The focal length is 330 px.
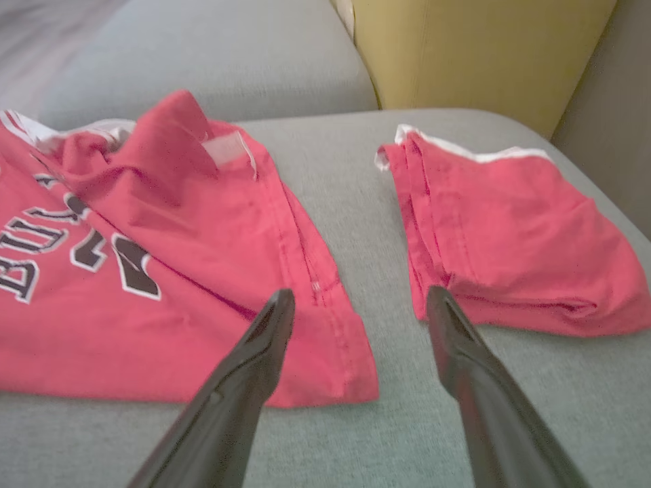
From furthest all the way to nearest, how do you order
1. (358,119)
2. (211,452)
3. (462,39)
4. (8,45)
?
(8,45)
(462,39)
(358,119)
(211,452)

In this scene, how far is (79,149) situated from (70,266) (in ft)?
0.424

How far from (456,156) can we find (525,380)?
0.548 ft

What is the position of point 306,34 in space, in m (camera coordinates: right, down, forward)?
(-0.034, -0.399, 0.669)

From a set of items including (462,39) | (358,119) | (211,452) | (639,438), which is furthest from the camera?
(462,39)

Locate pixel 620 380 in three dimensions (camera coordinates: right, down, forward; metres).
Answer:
(0.179, 0.082, 0.177)

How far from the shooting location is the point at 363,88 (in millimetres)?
594

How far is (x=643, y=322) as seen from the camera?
18.7 centimetres

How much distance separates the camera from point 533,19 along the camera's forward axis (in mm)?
443

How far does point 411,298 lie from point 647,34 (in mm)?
539

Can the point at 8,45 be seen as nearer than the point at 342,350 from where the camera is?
No

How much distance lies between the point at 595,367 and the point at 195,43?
717mm

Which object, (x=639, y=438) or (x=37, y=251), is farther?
(x=37, y=251)

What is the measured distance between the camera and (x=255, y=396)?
78 mm

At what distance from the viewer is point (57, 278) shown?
0.744ft

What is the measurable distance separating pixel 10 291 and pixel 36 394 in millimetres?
76

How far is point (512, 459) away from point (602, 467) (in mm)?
164

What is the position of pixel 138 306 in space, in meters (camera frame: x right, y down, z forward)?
(-0.114, 0.039, 0.211)

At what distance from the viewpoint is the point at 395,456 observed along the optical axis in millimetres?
160

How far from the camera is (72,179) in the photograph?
24.5 cm

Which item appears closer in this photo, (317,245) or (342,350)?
(342,350)

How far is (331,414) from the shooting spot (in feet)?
0.569

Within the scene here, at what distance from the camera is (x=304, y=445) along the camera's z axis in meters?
0.165
